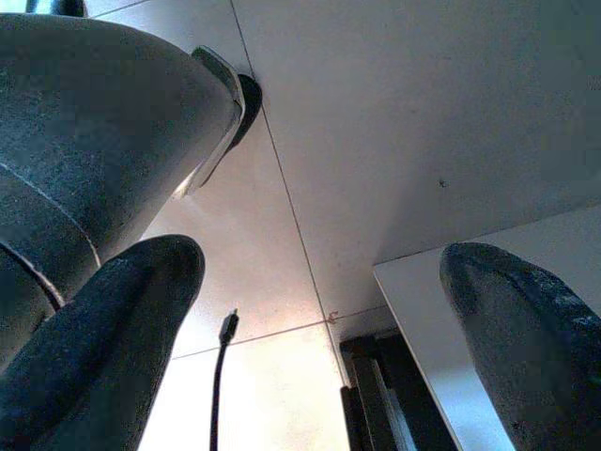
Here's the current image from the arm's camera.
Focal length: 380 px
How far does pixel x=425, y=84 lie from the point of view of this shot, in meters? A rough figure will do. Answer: 0.57 m.
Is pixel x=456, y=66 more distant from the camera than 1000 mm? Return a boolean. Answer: False
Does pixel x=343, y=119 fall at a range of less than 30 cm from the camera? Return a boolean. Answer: False
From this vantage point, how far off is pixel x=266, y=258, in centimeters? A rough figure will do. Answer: 67 cm.
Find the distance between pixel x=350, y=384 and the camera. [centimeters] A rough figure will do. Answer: 71 cm.
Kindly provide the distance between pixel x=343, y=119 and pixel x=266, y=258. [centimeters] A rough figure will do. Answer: 27 cm.
